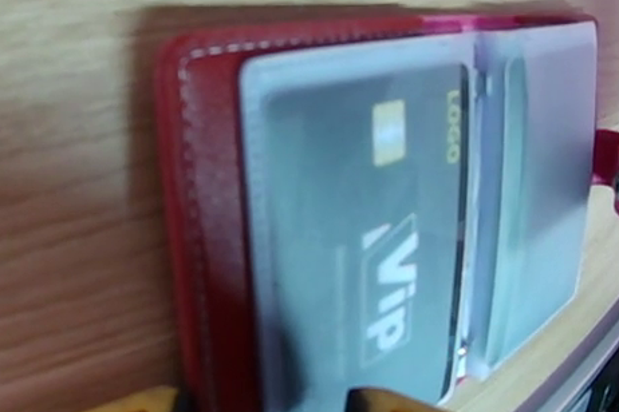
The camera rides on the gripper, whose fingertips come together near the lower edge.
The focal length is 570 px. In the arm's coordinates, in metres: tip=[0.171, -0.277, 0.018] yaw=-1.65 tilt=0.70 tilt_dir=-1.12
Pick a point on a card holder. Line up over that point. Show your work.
Card holder: at (193, 252)
Going straight down, the gripper lands at: (261, 403)
Error right in the picture ≈ -0.011 m
Error up in the picture ≈ 0.030 m
Picture right, in the arm's axes = (cos(yaw), sin(yaw)) = (cos(-1.65), sin(-1.65)) = (-0.079, -0.997)
Picture up, in the arm's axes = (-sin(yaw), cos(yaw)) = (0.997, -0.079)
Move = error right × picture right + error up × picture up = -0.011 × (-0.079, -0.997) + 0.030 × (0.997, -0.079) = (0.031, 0.009) m
New position = tip + move = (0.171, -0.277) + (0.031, 0.009) = (0.202, -0.268) m
Length of the move = √(0.031² + 0.009²) = 0.032 m
Lined up already (within 0.02 m)? 0.032 ≥ 0.02, so no
